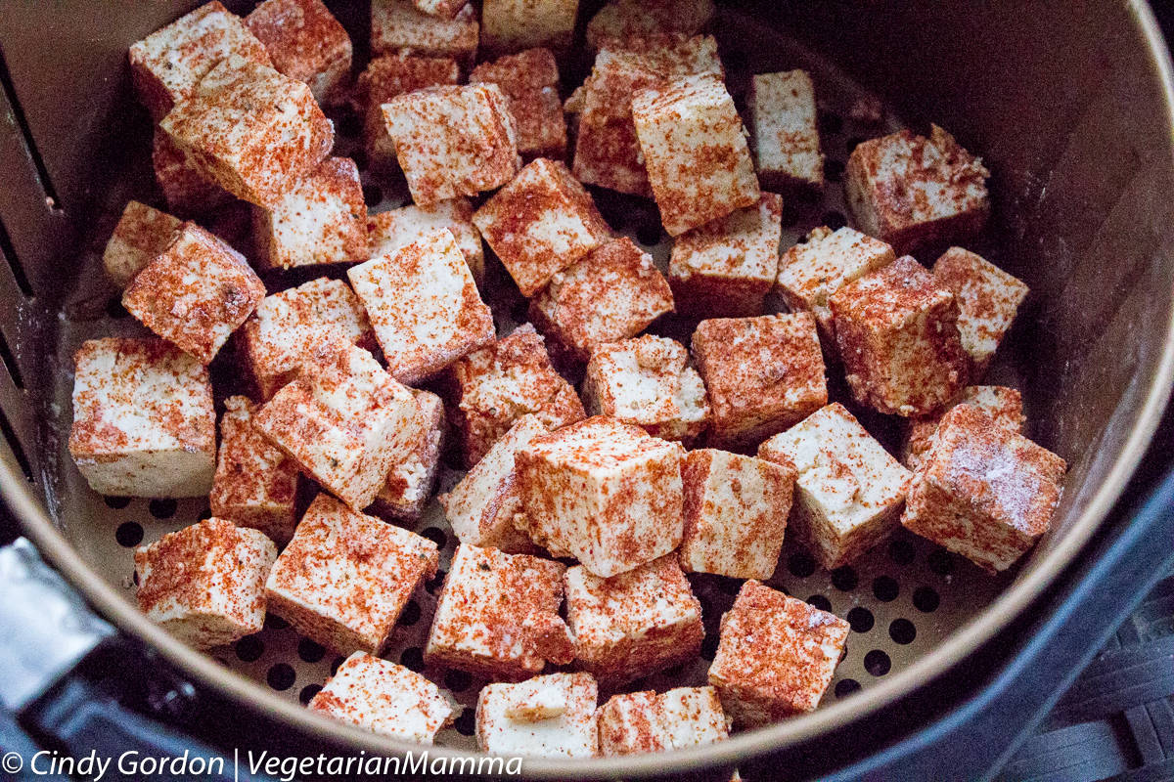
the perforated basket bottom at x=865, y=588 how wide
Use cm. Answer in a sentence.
The span of the perforated basket bottom at x=865, y=588 from edge to edge is 18.1 centimeters.

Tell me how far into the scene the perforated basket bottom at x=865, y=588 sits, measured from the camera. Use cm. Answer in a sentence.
The camera is separated from the perforated basket bottom at x=865, y=588 by 31.2 centimeters.

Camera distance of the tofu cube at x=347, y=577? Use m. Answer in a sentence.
Relative to the camera, the tofu cube at x=347, y=577 sits at a depth of 0.295 meters.

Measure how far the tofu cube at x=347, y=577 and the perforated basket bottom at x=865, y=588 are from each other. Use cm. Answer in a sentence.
Taking depth into account, the tofu cube at x=347, y=577 and the perforated basket bottom at x=865, y=588 are 9.7 centimeters apart.

